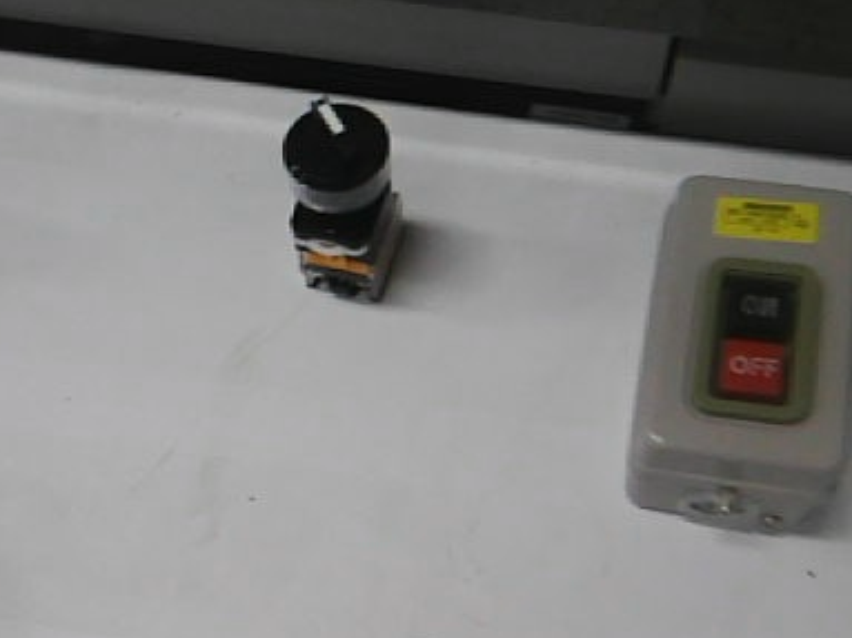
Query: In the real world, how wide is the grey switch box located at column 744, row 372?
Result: 5.9 cm or so.
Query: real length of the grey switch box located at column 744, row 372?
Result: Estimated 10.9 cm.
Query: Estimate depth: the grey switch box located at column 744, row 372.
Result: The camera is 31.7 cm from the grey switch box located at column 744, row 372.
